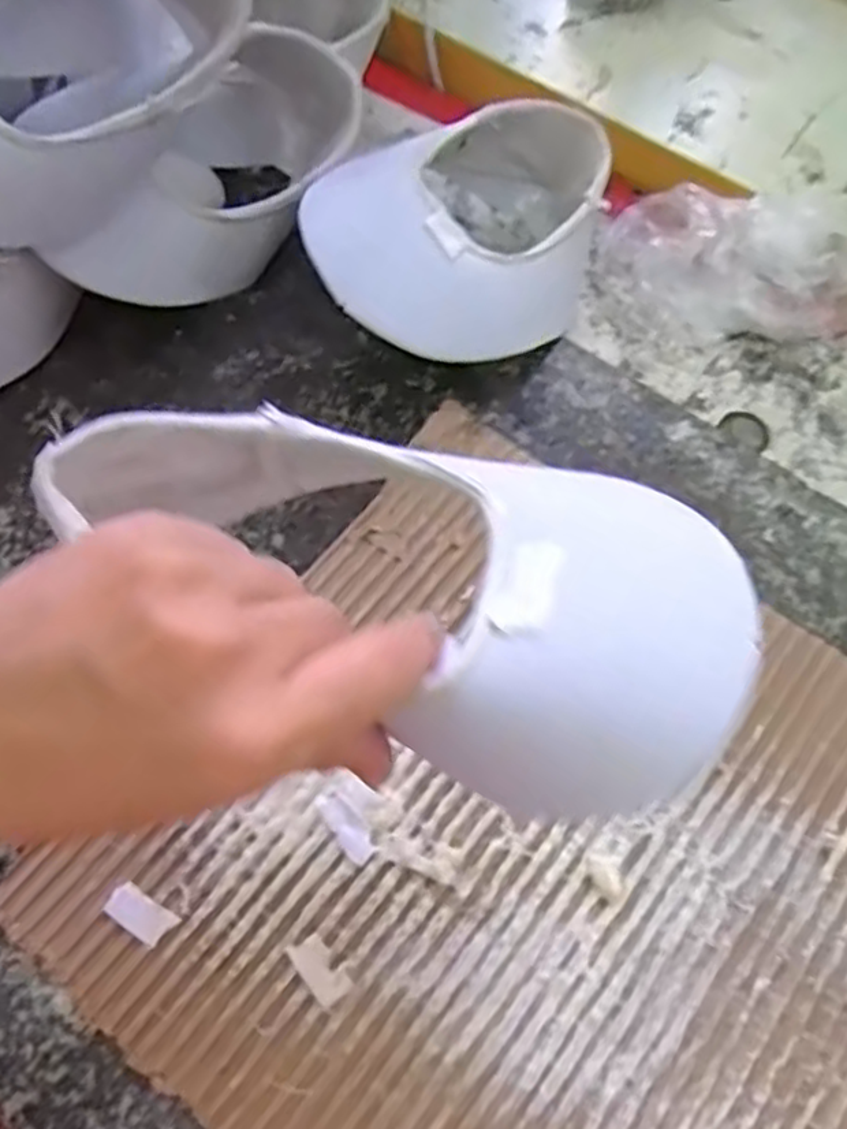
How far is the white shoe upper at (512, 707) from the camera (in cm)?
23.7
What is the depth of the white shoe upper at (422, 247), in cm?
42.2
